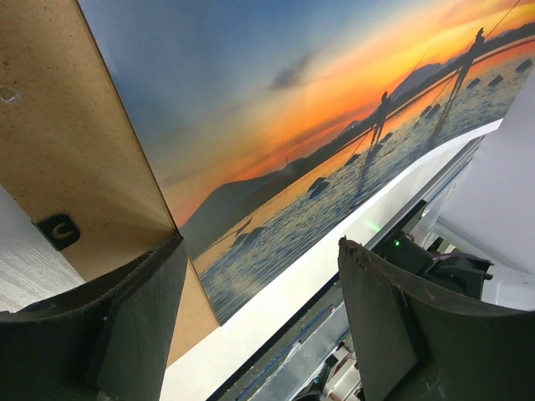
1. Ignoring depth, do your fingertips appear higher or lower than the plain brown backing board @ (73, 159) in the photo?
lower
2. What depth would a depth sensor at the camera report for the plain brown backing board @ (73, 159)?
9.5 cm
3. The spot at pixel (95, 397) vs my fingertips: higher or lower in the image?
lower
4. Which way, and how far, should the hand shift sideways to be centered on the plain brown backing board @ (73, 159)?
left by 5.3 cm
